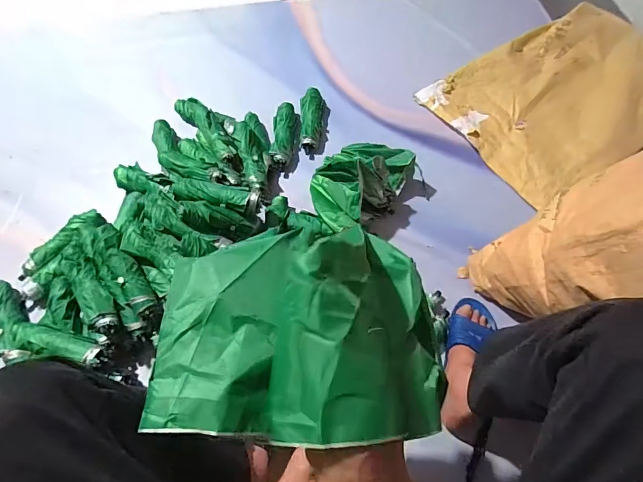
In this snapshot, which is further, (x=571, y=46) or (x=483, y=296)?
(x=571, y=46)

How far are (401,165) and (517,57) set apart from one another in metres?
0.600

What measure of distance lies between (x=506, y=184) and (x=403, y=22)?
2.667ft

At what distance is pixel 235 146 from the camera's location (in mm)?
1023

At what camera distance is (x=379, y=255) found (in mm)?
381

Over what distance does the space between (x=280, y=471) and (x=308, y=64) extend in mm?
1193

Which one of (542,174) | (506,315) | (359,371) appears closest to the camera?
(359,371)

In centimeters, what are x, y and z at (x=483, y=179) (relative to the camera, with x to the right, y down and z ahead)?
(43.1, -16.4, 105.0)

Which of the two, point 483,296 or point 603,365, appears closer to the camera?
point 603,365

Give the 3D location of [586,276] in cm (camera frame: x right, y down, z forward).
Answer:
(41.9, 5.7, 62.3)

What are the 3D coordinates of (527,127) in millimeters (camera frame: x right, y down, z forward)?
(606, -334, 1160)

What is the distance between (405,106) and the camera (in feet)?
5.285

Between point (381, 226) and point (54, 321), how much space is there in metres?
0.766

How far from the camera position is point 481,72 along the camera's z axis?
1209mm

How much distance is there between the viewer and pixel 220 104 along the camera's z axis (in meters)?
1.377

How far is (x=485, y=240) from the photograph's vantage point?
0.989 m

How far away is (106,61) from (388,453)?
160.3 centimetres

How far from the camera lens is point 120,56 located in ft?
4.690

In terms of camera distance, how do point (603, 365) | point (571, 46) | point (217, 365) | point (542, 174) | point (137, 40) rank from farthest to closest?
point (137, 40) → point (571, 46) → point (542, 174) → point (603, 365) → point (217, 365)

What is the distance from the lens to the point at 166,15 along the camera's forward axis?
137.5 cm

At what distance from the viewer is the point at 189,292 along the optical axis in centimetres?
35.2

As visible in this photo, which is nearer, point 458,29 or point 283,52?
point 283,52

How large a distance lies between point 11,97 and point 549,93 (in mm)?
1676
